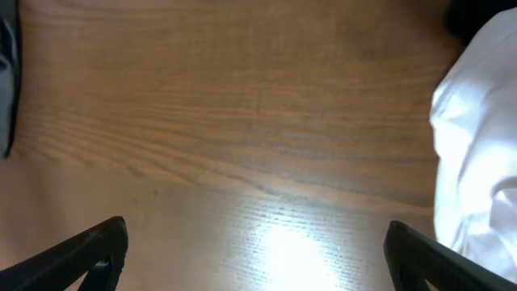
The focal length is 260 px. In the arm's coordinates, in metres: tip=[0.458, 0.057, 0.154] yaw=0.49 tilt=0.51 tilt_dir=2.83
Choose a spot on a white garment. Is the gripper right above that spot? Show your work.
White garment: pixel (474, 97)
Where the gripper would land: (320, 170)
Gap right in the picture: about 0.103 m
Gap up in the picture: about 0.061 m
Picture right, in the arm's axes = (cos(yaw), sin(yaw)) = (cos(0.49), sin(0.49)) = (0.882, 0.471)
Picture up, in the arm's axes = (-sin(yaw), cos(yaw)) = (-0.471, 0.882)
Move = gap right * picture right + gap up * picture up = 0.103 * (0.882, 0.471) + 0.061 * (-0.471, 0.882) = (0.062, 0.102) m
Target = tip + move = (0.458, 0.057) + (0.062, 0.102) = (0.520, 0.159) m
Distance to move = sqrt(0.062^2 + 0.102^2) = 0.119 m
Lined up (within 0.02 m)? 0.119 >= 0.02, so no
